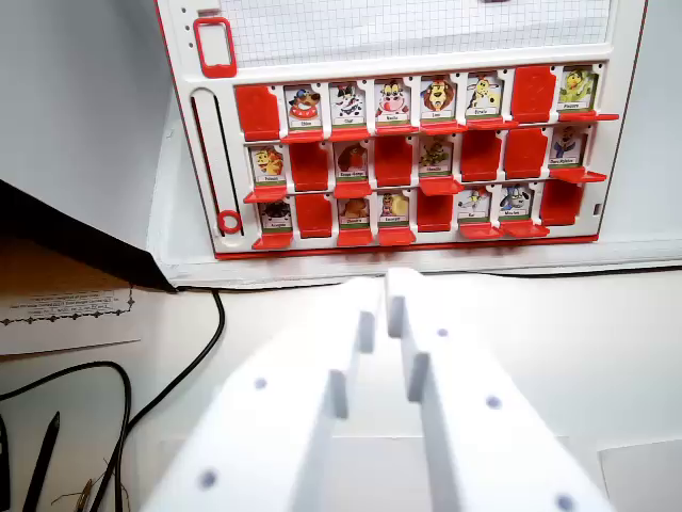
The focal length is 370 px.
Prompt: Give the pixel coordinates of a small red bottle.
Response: Not visible.

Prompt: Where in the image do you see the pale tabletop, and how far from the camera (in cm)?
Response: (598, 353), 29 centimetres

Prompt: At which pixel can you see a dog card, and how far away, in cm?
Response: (305, 106), 26 centimetres

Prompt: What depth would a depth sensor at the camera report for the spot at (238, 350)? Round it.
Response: About 30 centimetres.

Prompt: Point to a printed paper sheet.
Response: (64, 309)

